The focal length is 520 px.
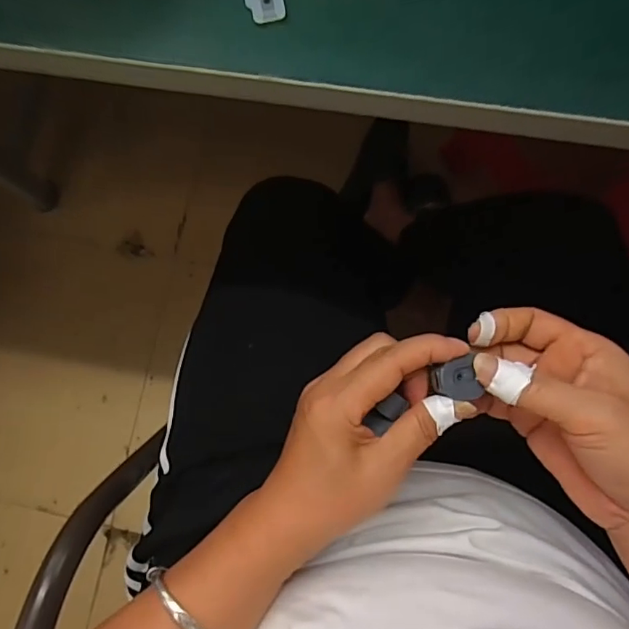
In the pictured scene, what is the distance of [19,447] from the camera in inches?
38.30

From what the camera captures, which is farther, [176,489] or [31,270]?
[31,270]

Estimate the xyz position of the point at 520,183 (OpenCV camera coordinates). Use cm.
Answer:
(30.4, -19.4, 76.6)

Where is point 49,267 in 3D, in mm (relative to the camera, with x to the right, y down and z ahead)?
(-499, -88, 963)

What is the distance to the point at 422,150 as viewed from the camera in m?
0.974

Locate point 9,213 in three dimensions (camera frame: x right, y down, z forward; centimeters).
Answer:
(-55.3, -18.3, 92.5)

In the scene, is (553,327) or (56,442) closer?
(553,327)

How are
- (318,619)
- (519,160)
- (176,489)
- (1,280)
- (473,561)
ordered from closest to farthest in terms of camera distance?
(318,619) < (473,561) < (176,489) < (519,160) < (1,280)

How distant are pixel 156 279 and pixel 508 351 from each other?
826 mm

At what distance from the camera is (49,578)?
0.343 meters

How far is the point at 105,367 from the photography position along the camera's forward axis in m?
0.978

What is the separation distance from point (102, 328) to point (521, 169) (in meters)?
0.782

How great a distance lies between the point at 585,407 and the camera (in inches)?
9.61

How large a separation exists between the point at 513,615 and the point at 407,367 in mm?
142

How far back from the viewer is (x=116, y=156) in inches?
44.72

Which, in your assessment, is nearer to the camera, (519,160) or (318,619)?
(318,619)

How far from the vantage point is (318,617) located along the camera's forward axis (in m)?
0.274

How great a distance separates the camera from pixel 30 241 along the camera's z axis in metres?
0.950

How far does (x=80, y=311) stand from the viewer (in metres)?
0.975

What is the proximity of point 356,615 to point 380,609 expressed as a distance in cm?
1.3

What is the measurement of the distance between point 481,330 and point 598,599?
181 millimetres

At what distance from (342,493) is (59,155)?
1.071m

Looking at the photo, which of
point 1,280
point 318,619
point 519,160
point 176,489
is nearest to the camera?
point 318,619
